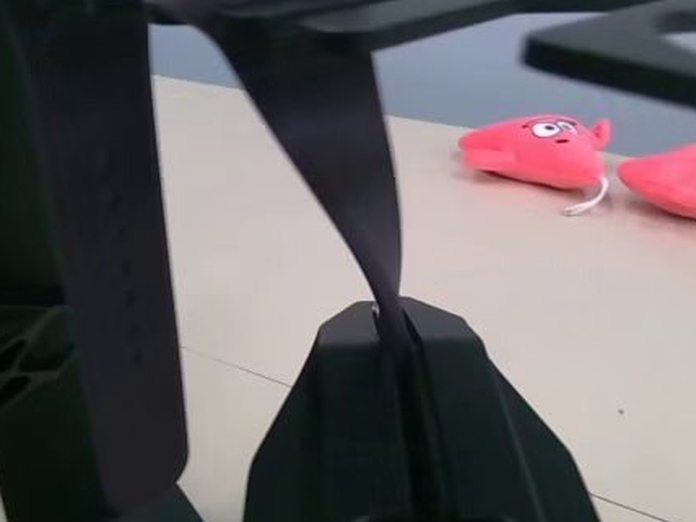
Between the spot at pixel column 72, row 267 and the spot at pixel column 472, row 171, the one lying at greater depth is the spot at pixel column 472, row 171.
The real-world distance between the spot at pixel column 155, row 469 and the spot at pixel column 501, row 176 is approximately 431 millimetres.
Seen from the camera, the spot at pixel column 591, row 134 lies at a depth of 508 millimetres.
